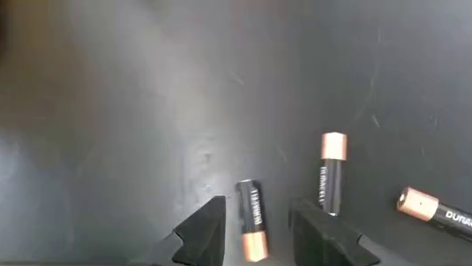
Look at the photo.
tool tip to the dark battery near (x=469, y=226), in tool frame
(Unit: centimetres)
right by 11.5; down by 2.8; forward by 3.3
